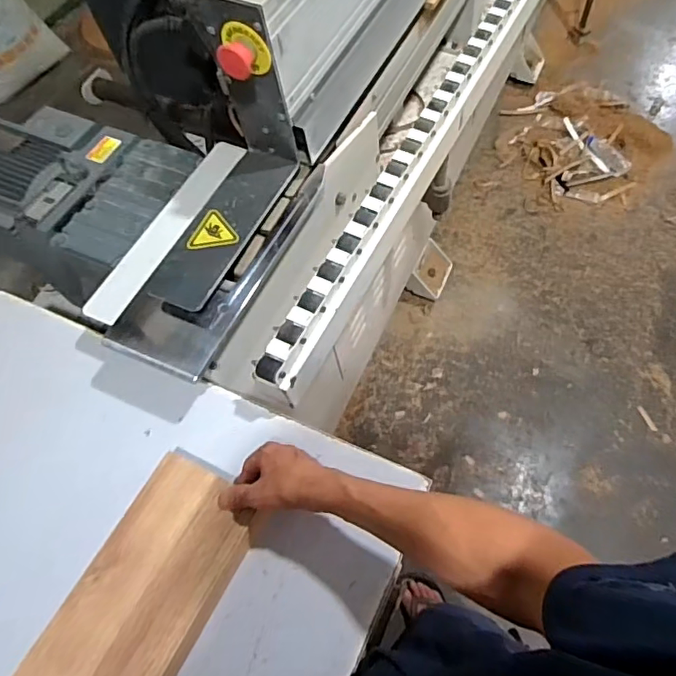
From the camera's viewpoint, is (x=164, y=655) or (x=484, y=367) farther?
(x=484, y=367)

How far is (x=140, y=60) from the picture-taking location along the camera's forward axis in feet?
2.94

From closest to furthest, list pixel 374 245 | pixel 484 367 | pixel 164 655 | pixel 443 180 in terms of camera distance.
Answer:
pixel 164 655 < pixel 374 245 < pixel 443 180 < pixel 484 367

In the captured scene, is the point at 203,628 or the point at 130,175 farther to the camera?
the point at 130,175

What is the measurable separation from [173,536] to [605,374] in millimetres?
1456

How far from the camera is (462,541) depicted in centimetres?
43.9

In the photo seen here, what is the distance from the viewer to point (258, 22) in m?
0.58

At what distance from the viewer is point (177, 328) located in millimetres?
690

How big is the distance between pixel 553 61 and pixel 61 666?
270.0 cm

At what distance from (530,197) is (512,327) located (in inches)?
23.20

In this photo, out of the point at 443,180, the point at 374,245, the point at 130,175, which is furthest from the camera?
the point at 443,180

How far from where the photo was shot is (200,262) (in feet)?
2.29

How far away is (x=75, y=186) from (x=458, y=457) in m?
1.20

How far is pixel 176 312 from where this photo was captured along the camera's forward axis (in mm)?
694

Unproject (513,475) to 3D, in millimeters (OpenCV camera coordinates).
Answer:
(523, 408, 1516)

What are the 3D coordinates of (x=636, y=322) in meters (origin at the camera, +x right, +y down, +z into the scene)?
(1.016, -0.054, 1.673)

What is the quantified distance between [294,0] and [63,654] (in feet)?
2.40

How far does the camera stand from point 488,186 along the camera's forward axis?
2.02m

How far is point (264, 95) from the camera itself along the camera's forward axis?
66.2cm

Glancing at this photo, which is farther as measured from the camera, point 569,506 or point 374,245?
point 569,506

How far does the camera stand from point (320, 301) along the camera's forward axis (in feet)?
2.25

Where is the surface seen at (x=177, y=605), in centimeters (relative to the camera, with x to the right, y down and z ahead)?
(-16.3, 27.8, 58.3)

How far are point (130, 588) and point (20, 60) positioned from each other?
7.716 feet
